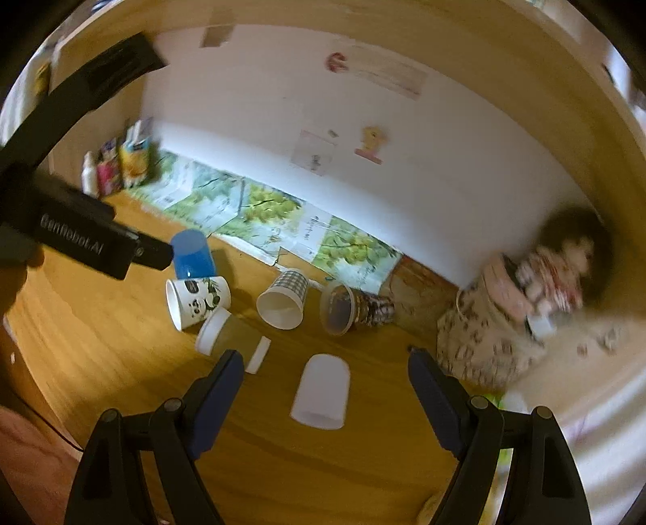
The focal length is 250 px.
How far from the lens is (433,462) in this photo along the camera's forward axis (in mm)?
291

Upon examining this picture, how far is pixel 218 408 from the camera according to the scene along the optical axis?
0.078m

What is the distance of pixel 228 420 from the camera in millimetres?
257

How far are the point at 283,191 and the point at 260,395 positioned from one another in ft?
1.246

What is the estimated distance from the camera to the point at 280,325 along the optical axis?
378 mm

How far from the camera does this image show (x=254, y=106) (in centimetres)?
37.8

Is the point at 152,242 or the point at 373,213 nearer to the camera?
the point at 152,242

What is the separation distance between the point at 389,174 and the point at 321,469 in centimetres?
46.3

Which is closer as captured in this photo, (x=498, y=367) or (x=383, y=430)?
(x=383, y=430)

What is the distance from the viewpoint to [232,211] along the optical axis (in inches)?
21.16

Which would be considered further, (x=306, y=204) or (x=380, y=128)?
(x=306, y=204)

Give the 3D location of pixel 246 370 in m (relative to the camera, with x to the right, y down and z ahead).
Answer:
(-0.100, 0.107, 0.287)

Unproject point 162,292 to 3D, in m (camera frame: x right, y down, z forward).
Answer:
(-0.263, 0.012, 0.340)

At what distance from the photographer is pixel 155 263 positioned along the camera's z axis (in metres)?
0.122

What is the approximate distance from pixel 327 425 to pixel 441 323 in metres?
0.347

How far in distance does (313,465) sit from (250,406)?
0.112m

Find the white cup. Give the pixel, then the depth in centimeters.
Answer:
[323,391], 27.6 centimeters

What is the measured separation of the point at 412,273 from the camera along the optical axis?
0.495m
